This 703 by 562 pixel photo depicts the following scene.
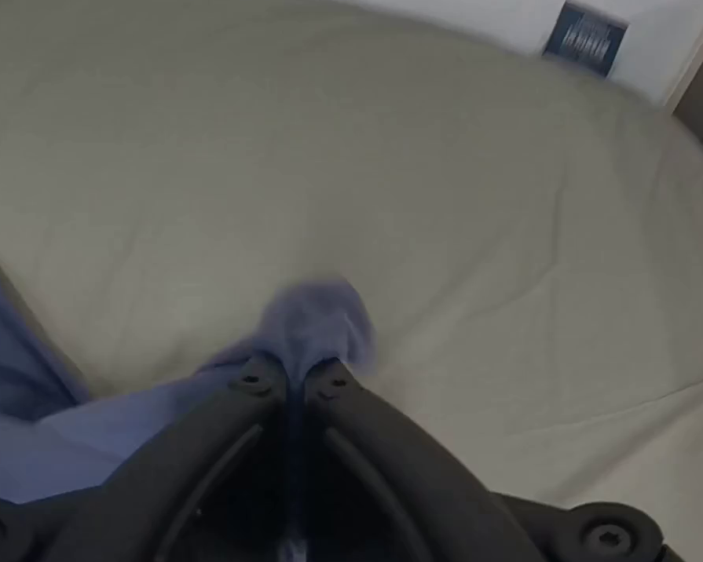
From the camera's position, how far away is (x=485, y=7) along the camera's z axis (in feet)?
2.58

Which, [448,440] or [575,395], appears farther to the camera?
[575,395]

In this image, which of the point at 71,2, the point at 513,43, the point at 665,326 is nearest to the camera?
the point at 665,326

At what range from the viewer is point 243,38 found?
652 mm

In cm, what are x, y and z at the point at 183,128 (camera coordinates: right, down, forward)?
(-21.0, -18.5, 50.5)

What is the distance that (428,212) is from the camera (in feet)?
1.72

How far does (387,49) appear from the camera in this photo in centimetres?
73.6

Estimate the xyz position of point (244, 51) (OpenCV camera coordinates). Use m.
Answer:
(-0.170, -0.363, 0.631)

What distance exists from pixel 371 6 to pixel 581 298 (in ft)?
2.33

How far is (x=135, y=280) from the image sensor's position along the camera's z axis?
1.266 feet

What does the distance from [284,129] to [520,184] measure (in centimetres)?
33.6

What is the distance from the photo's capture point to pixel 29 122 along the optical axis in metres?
0.44

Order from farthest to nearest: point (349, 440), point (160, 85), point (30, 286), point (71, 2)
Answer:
point (71, 2) > point (160, 85) > point (30, 286) > point (349, 440)

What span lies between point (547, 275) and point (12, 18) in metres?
0.97

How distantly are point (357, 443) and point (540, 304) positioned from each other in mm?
449

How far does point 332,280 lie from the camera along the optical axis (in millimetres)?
441

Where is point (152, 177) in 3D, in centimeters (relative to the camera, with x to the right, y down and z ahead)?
(-22.1, -10.8, 45.2)

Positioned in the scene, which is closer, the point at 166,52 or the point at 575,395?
the point at 575,395

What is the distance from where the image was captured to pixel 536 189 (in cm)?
59.5

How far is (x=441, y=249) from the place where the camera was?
0.50 metres

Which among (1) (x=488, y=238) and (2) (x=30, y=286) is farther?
(1) (x=488, y=238)

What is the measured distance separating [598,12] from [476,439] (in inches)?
35.34

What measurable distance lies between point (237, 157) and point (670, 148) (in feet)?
2.90
